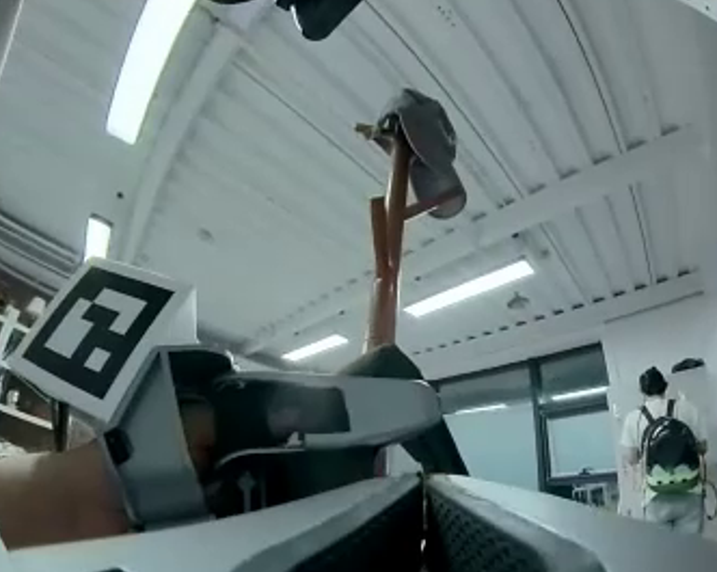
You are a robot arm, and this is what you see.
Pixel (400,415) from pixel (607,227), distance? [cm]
286.2 cm
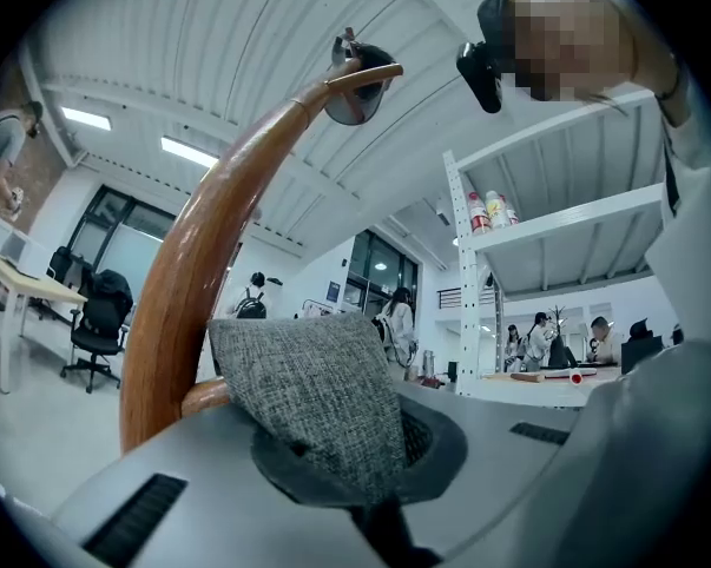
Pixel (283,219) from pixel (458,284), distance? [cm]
600.2 cm
